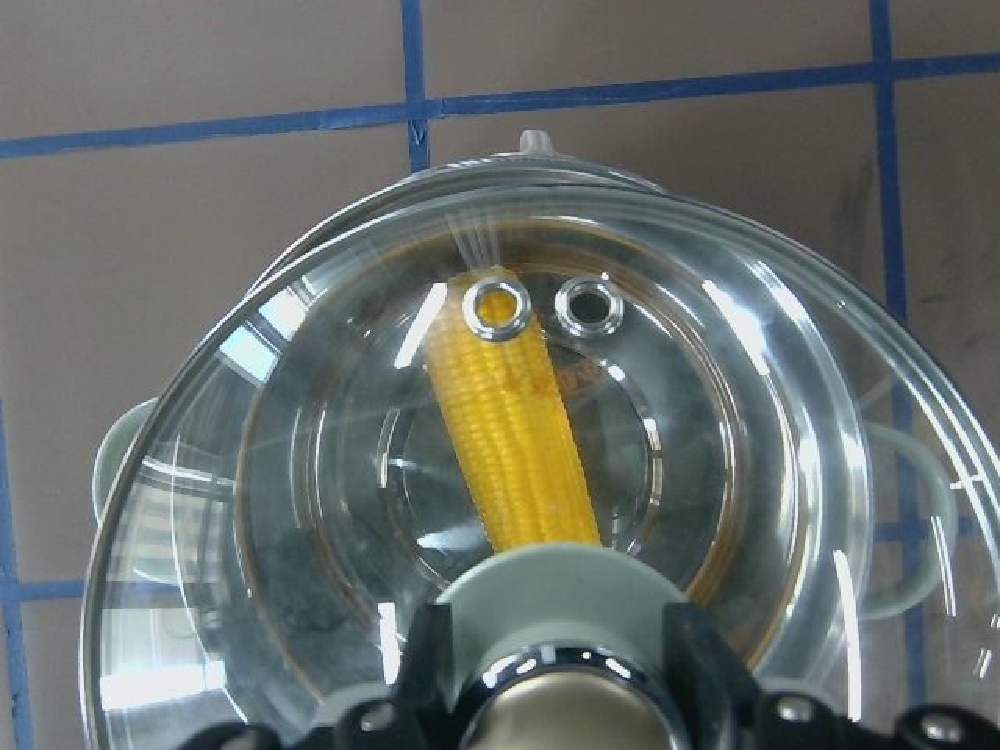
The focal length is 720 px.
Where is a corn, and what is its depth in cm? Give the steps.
Position in the image: (494, 386)
Edge pixels: (451, 434), (561, 399)
Size in pixels = √((561 - 451)² + (434 - 399)²) = 115 px
Physical size ≈ 4.0 cm
Depth = focal length × physical size / size in pixels = 720 × 4.0 / 115 = 25.0 cm
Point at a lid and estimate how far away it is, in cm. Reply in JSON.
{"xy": [761, 441], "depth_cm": 25.5}
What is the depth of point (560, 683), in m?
0.130
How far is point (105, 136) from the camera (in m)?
0.381
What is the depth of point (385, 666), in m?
0.257
